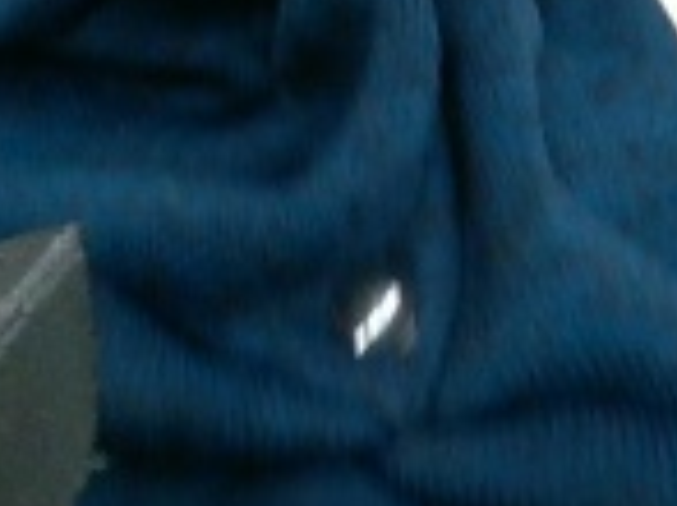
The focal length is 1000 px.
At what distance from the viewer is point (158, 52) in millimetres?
196

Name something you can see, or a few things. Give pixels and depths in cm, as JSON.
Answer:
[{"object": "cloth", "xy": [361, 135], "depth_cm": 18.1}]

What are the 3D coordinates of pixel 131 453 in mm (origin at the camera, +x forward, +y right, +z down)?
(164, -33, 32)

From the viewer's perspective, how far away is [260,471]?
164 mm

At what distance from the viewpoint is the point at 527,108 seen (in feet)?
0.614

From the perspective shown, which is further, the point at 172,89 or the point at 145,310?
the point at 172,89

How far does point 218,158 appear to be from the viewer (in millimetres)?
190

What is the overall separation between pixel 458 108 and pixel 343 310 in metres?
0.045

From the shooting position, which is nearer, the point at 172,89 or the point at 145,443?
the point at 145,443

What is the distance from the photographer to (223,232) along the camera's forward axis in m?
0.171

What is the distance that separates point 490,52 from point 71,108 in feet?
0.267

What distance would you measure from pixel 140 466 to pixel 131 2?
90 millimetres

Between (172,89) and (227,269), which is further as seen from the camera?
(172,89)

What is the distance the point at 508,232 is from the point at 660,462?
0.046 meters

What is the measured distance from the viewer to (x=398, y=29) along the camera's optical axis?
0.612 feet

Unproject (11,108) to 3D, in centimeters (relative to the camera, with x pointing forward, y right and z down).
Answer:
(19.1, -6.2, -2.8)

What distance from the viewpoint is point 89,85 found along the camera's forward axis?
19.5cm

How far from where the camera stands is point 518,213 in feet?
0.577
